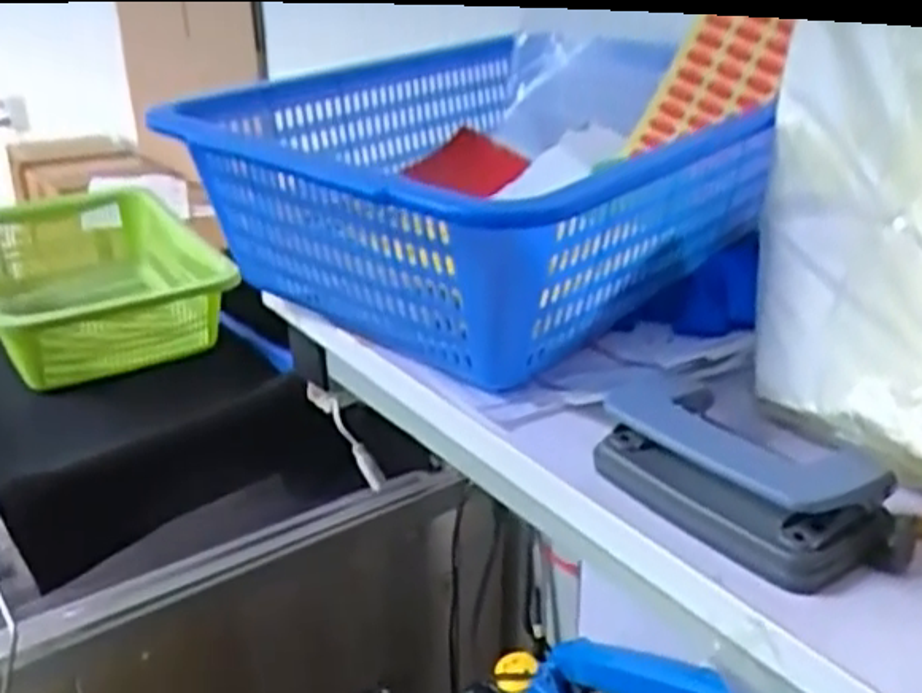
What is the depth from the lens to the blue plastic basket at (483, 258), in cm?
48.5
